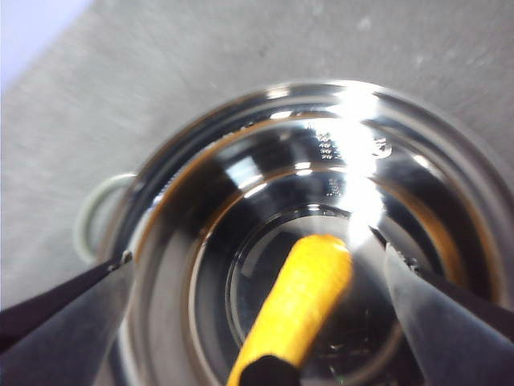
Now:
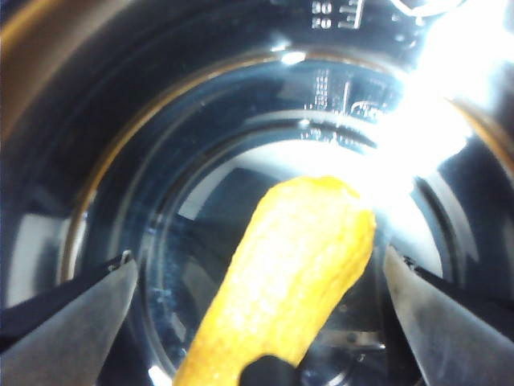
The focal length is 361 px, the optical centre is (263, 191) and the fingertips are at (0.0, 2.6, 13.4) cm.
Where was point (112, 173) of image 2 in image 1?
[220, 225]
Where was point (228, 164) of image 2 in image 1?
[277, 229]
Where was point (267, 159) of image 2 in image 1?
[297, 226]
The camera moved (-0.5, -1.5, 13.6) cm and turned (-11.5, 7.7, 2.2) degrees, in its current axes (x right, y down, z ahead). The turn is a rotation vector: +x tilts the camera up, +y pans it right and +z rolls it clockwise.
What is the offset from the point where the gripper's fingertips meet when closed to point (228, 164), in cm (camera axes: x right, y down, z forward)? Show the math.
In image 1: (277, 229)
Lens distortion: small
Corrected for the turn = (277, 229) rotated by (11.5, -7.7, -2.2) degrees = (228, 157)
Shift in y = 157 − 164 = -7 px, too small to triangulate
Depth ≈ 16.3 cm
Right of the camera = (x − centre x) × depth ÷ focal length = (228 − 263) × 16.3 ÷ 361 = -1.6 cm
Down from the camera = (y − centre y) × depth ÷ focal length = (164 − 191) × 16.3 ÷ 361 = -1.2 cm
Offset = (right, down, depth) − fingertips = (-1.6, -1.2, 16.3) − (0.0, 2.6, 13.4) = (-1.6, -3.8, 2.9) cm
Would closing now pinch that exact spot? no
